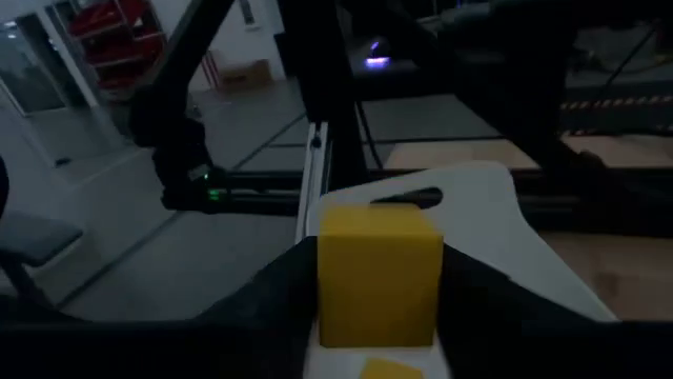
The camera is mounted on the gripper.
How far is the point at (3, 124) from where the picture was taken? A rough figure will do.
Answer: 13 ft
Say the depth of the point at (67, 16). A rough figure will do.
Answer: 13 ft
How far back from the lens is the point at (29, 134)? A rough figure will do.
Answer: 13 ft
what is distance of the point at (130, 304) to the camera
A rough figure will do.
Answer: 4 ft
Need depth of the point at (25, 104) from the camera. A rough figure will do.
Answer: 13 ft
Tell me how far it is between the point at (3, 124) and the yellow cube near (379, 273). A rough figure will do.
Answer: 18 ft
